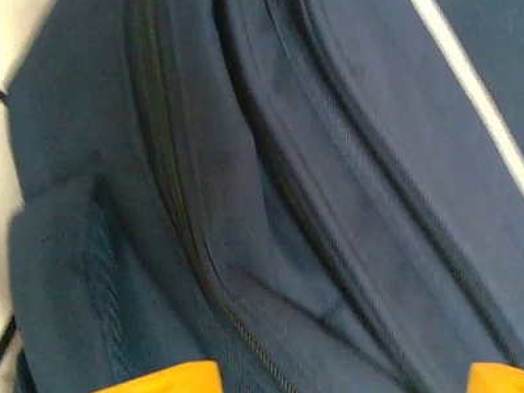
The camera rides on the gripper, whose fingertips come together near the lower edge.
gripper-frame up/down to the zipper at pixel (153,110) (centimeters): 3.1 up
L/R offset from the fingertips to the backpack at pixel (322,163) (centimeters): 0.6 to the left
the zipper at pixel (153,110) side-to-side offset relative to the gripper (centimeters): 5.2 to the left
